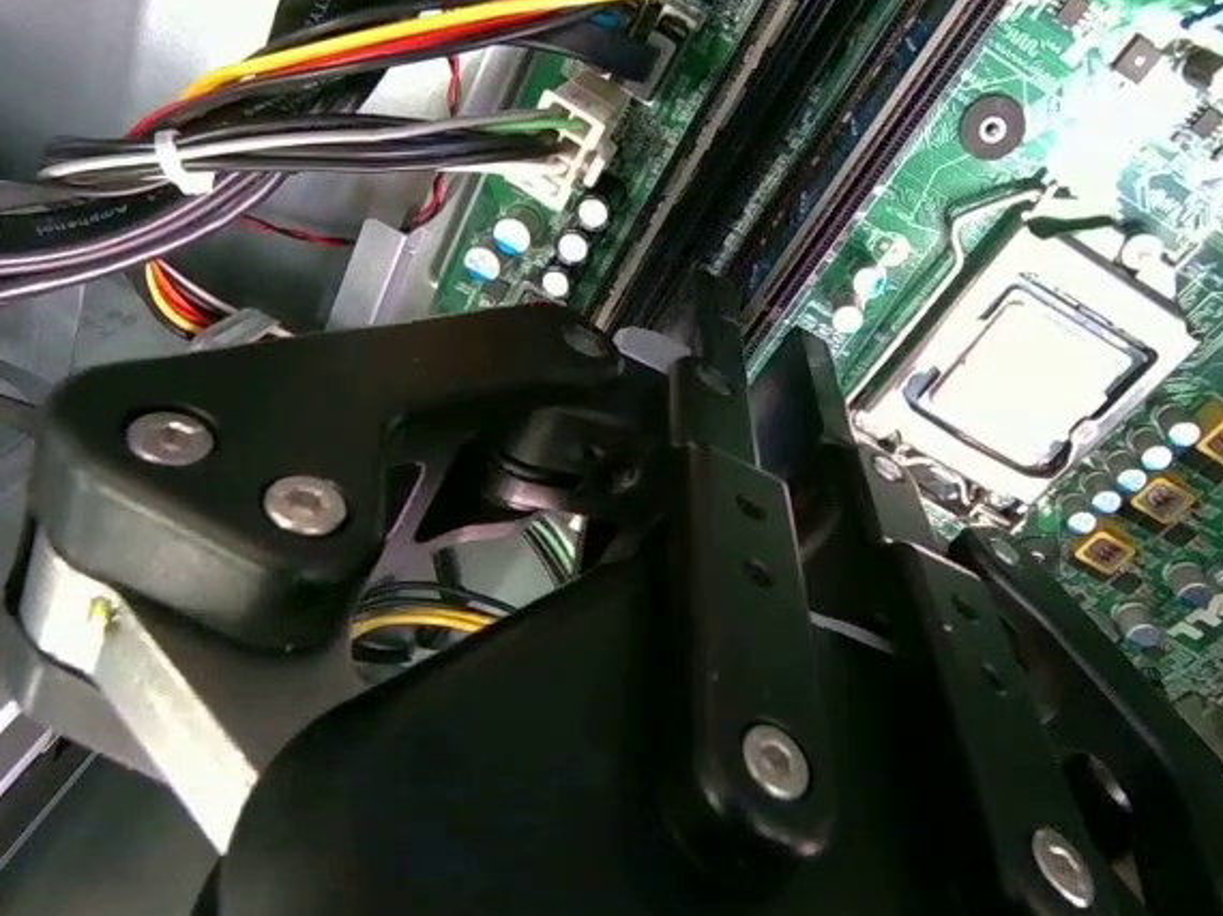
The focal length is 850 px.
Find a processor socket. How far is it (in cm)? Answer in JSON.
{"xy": [1052, 344], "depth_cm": 17.3}
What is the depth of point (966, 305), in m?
0.17
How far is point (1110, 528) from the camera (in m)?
0.20
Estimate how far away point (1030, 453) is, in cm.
18.7
